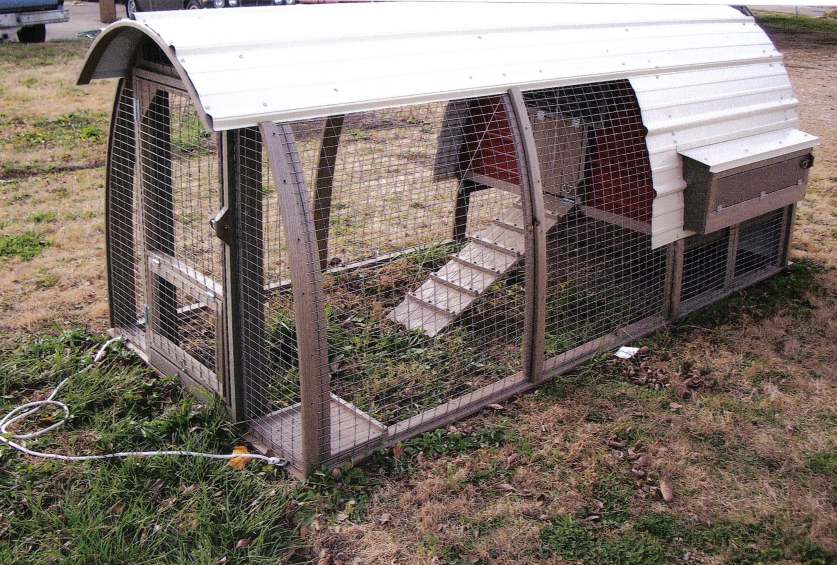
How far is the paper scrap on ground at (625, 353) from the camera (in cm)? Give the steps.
Endpoints: (614, 354), (638, 349)
Actual size ≈ 15.8 cm
Size in the image = √((638 − 614)² + (354 − 349)²) = 25 px
Focal length ≈ 740 px
Distance from the camera = focal length × actual size ÷ size in the image = 740 × 15.8 ÷ 25 = 467.7 cm
